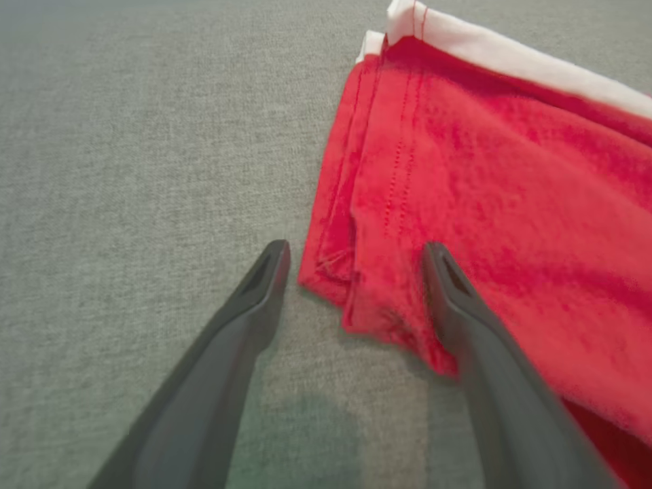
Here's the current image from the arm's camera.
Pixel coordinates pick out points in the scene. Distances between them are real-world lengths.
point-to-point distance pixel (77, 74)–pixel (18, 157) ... 5.2 cm
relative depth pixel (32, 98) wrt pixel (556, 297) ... 4.8 cm
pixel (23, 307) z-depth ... 10.2 cm
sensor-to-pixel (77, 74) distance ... 15.3 cm
